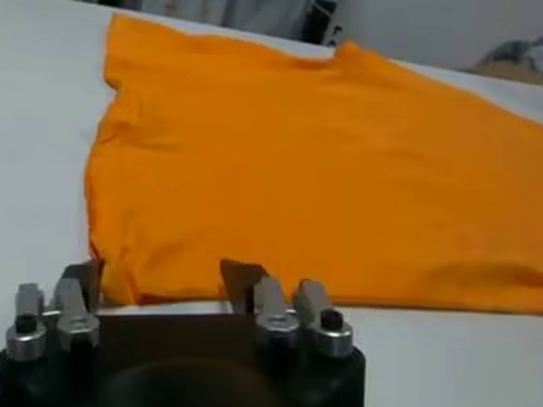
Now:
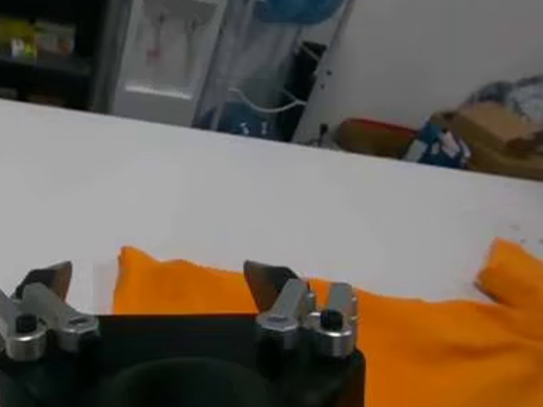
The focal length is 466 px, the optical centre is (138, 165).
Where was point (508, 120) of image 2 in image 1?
[521, 76]
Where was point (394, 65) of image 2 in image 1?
[407, 24]
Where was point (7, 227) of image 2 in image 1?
[37, 49]
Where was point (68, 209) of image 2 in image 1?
[81, 46]
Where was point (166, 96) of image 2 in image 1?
hidden
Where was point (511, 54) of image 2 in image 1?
[528, 12]
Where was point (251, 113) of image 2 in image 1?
hidden
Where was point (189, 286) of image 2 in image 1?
[163, 83]
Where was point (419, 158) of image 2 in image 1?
hidden
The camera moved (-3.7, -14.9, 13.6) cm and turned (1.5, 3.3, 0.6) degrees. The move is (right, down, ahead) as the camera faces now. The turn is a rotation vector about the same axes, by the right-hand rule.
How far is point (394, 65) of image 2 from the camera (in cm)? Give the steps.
Match in image 1: (407, 24)
Lens distortion: small
With the camera's turn undone = (407, 24) rotated by (-1.5, -3.3, -0.6) degrees = (369, 39)
Disparity in y = 39 - 65 = -26 px
Pixels from centre = 39 - 165 = -126 px
Depth = (focal length * move down - pixels from centre * move ahead) / disparity = (466 * (-14.9) - (-126) * 13.6) / (-26) = (-6943.4 - (-1713.6)) / (-26) = -5229.8 / (-26) = 201.1 cm
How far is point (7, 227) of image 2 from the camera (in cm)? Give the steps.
Match in image 1: (37, 49)
Lens distortion: small
With the camera's turn undone = (37, 49) rotated by (-1.5, -3.3, -0.6) degrees = (8, 62)
Disparity in y = 62 - 227 = -165 px
Pixels from centre = 62 - 165 = -103 px
Depth = (focal length * move down - pixels from centre * move ahead) / disparity = (466 * (-14.9) - (-103) * 13.6) / (-165) = (-6943.4 - (-1400.8)) / (-165) = -5542.6 / (-165) = 33.6 cm
